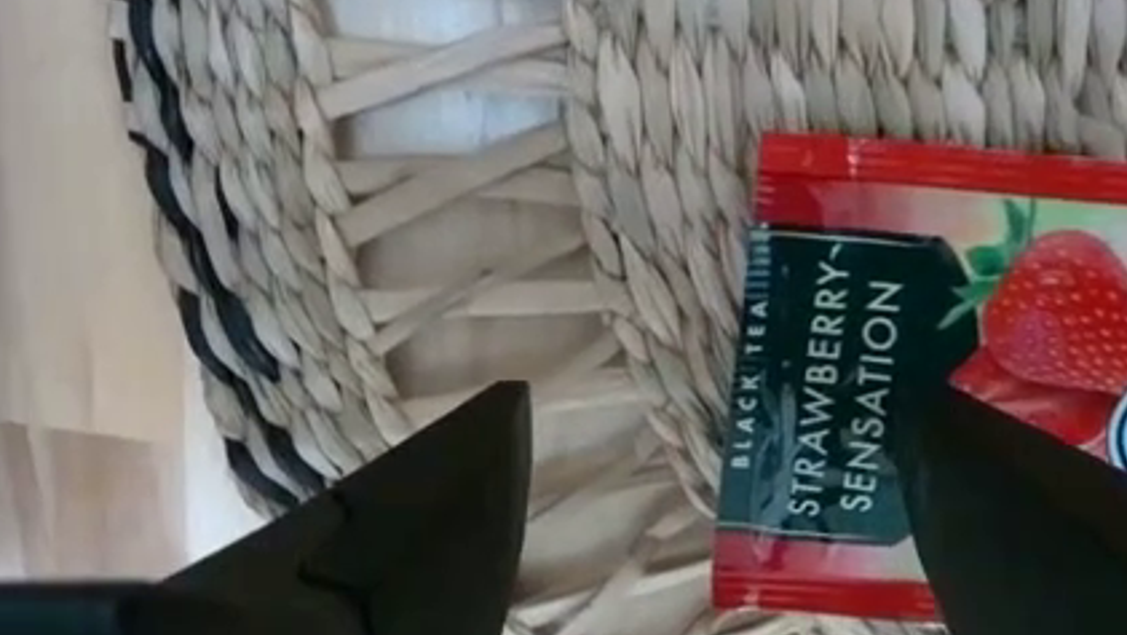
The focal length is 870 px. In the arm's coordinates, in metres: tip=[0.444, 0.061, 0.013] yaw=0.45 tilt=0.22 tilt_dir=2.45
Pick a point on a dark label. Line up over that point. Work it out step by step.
Dark label: at (844, 357)
Spot straight below the gripper: (720, 407)
Gap right in the picture ≈ 0.016 m
Gap up in the picture ≈ 0.007 m
Picture right, in the arm's axes = (cos(yaw), sin(yaw)) = (cos(0.45), sin(0.45)) = (0.900, 0.435)
Picture up, in the arm's axes = (-sin(yaw), cos(yaw)) = (-0.435, 0.900)
Move = gap right × picture right + gap up × picture up = 0.016 × (0.900, 0.435) + 0.007 × (-0.435, 0.900) = (0.011, 0.013) m
New position = tip + move = (0.444, 0.061) + (0.011, 0.013) = (0.455, 0.074) m
Length of the move = √(0.011² + 0.013²) = 0.017 m
Lined up before moving (within 0.02 m)? 0.017 < 0.02, so yes
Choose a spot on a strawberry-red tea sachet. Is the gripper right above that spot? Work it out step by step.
Strawberry-red tea sachet: at (1125, 298)
Spot straight below the gripper: (720, 407)
Gap right in the picture ≈ 0.050 m
Gap up in the picture ≈ 0.016 m
Picture right, in the arm's axes = (cos(yaw), sin(yaw)) = (cos(0.45), sin(0.45)) = (0.900, 0.435)
Picture up, in the arm's axes = (-sin(yaw), cos(yaw)) = (-0.435, 0.900)
Move = gap right × picture right + gap up × picture up = 0.050 × (0.900, 0.435) + 0.016 × (-0.435, 0.900) = (0.038, 0.036) m
New position = tip + move = (0.444, 0.061) + (0.038, 0.036) = (0.482, 0.097) m
Length of the move = √(0.038² + 0.036²) = 0.052 m
Lined up (within 0.02 m)? 0.052 ≥ 0.02, so no
